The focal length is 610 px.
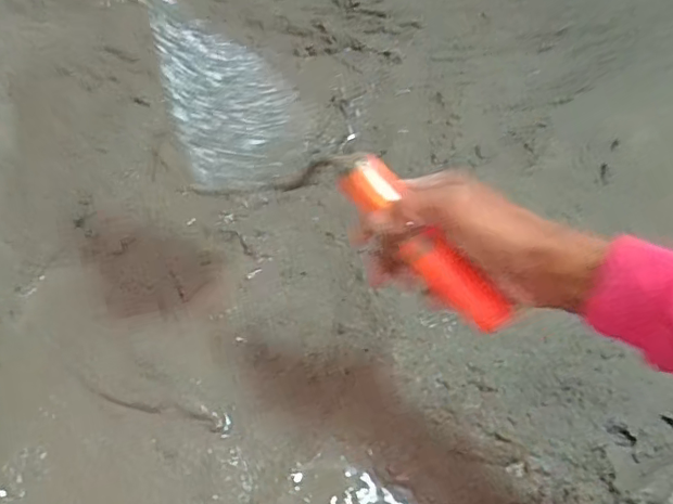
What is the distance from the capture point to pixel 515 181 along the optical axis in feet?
2.308

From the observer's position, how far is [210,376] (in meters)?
0.517

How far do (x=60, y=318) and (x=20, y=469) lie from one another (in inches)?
5.28

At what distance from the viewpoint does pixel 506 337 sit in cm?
55.6

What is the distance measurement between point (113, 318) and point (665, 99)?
886mm

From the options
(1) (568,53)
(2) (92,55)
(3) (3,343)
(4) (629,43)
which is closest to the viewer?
(3) (3,343)

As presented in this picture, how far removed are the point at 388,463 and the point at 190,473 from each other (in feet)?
0.506

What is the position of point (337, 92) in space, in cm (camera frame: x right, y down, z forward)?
(0.1, -19.9, 75.4)

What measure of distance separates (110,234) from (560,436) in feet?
1.467

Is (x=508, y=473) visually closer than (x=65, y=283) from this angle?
Yes

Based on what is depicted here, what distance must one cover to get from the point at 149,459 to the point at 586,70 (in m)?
0.806

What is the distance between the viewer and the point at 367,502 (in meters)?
0.474

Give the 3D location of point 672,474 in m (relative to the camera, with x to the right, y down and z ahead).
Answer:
(0.288, 0.191, 0.537)

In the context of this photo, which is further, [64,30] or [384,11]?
[384,11]

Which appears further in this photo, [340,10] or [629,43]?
[629,43]

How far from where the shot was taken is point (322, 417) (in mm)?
505

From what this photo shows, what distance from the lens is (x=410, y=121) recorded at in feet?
2.419

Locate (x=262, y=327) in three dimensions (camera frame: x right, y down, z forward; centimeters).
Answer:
(-6.8, 6.9, 55.3)

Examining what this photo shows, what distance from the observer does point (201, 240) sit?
59.6 centimetres

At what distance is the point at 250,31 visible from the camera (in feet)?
2.510

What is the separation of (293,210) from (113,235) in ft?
0.594

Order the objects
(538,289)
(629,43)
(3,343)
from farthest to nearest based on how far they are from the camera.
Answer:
1. (629,43)
2. (3,343)
3. (538,289)

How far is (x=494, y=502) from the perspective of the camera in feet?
1.567
